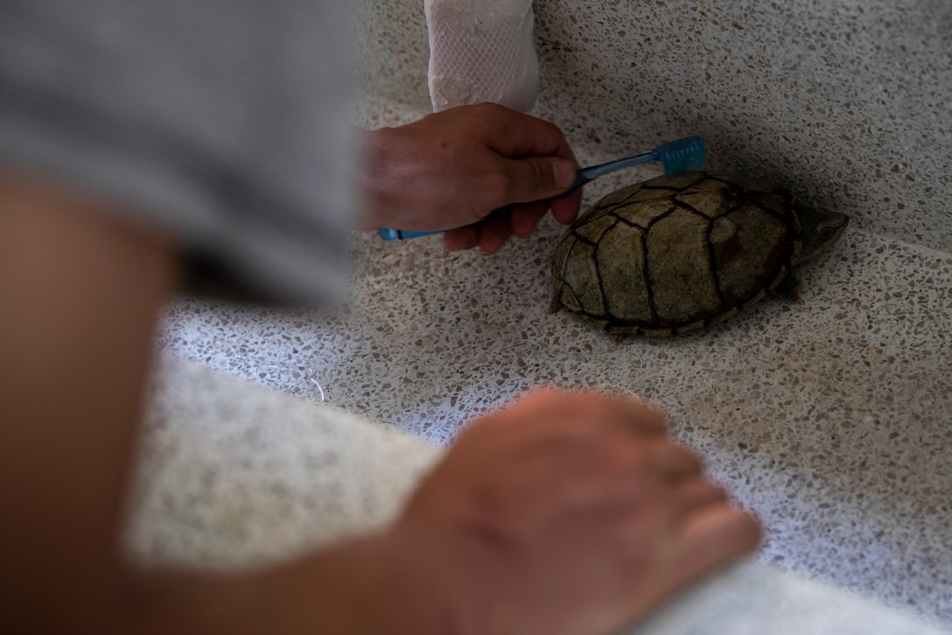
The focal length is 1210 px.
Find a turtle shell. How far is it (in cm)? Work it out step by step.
Location: (676, 251)
Endpoints: (554, 284), (798, 222)
Size in the image = sqrt((798 - 554)^2 + (284 - 222)^2) = 252 px
True size: about 12.7 cm
Depth = focal length * true size / size in the image = 1210 * 12.7 / 252 = 61.0 cm
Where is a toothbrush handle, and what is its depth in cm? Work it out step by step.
Location: (575, 186)
Endpoints: (381, 237), (655, 153)
Size in the image = sqrt((655 - 381)^2 + (237 - 153)^2) = 287 px
True size: about 15.1 cm
Depth = focal length * true size / size in the image = 1210 * 15.1 / 287 = 63.7 cm
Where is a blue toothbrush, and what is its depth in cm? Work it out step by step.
Location: (666, 153)
Endpoints: (380, 236), (703, 145)
Size in the image = sqrt((703 - 380)^2 + (236 - 145)^2) = 336 px
True size: about 17.6 cm
Depth = focal length * true size / size in the image = 1210 * 17.6 / 336 = 63.4 cm
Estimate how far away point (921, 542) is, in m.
0.46
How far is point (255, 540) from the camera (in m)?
0.35
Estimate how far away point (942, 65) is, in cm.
50.0
